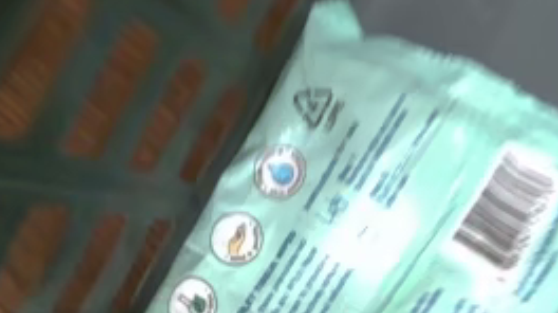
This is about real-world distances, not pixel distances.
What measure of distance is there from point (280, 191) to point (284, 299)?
25mm

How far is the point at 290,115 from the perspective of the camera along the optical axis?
0.167 meters

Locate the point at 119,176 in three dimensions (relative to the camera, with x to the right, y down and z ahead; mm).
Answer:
(-32, 4, 136)

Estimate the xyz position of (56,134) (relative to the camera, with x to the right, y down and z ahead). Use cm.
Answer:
(-3.7, -0.4, 11.1)

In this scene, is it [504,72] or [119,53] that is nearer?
[119,53]

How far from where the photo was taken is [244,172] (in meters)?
0.169

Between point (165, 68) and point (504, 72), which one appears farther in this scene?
point (504, 72)

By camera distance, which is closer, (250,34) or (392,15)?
(250,34)

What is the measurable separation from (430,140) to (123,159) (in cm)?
6.9

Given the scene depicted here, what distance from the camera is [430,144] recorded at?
6.26 inches

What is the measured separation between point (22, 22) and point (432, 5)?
0.371 ft

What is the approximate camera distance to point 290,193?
0.164 meters

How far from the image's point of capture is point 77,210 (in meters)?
0.128

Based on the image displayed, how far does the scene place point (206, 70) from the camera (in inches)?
5.71

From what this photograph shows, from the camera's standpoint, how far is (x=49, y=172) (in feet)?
0.377

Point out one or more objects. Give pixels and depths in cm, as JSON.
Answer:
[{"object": "mint-green soft plastic packet", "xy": [392, 275], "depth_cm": 15.7}]

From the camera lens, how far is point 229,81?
15.6cm

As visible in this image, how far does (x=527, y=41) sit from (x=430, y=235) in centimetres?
5.4
